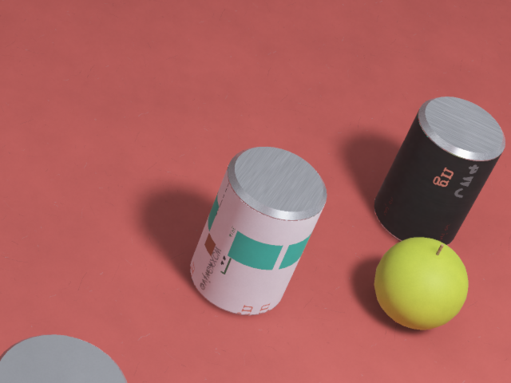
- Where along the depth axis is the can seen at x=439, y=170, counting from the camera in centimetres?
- 107.6 centimetres
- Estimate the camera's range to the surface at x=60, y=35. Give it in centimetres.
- 119.8 centimetres
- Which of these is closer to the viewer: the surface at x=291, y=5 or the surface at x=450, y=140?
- the surface at x=450, y=140
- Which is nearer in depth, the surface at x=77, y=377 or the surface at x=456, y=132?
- the surface at x=77, y=377
